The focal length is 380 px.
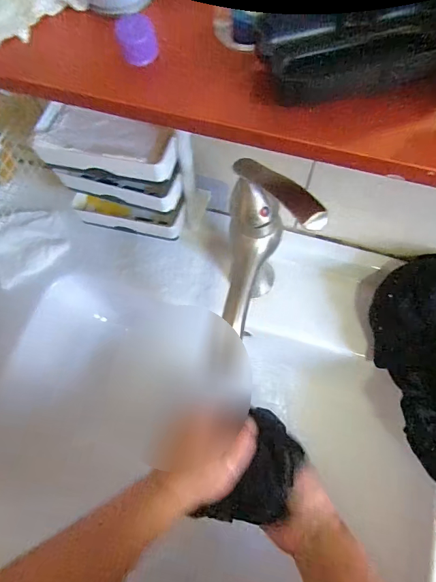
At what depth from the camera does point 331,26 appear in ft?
0.641

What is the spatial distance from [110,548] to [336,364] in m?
0.330

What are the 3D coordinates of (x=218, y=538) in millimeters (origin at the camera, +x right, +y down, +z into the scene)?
(0, 296, 457)

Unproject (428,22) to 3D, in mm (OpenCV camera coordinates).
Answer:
(104, -132, 188)

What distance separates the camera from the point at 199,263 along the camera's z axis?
47.9cm

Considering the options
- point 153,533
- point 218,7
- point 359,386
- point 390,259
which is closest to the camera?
point 218,7

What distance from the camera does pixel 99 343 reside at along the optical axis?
49.7cm

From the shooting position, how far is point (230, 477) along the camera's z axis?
14.15 inches

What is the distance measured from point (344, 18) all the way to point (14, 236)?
442mm

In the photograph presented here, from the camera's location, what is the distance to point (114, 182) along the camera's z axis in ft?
1.256

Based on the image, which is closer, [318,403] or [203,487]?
[203,487]

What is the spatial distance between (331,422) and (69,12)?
0.492 m

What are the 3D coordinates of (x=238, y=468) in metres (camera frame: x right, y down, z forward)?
(0.019, 0.168, 0.362)

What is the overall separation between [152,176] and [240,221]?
8.6 centimetres

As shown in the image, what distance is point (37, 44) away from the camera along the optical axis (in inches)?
8.65

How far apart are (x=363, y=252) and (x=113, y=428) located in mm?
394

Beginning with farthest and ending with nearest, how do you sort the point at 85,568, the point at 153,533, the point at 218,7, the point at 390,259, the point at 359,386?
the point at 359,386 > the point at 390,259 > the point at 153,533 > the point at 85,568 > the point at 218,7

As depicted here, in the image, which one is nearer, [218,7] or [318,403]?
[218,7]

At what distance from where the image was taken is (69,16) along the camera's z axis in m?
0.225

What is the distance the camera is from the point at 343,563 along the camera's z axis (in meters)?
0.326

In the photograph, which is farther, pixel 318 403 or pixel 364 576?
pixel 318 403

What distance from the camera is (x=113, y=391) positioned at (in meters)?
0.515

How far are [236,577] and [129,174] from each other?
0.448 meters
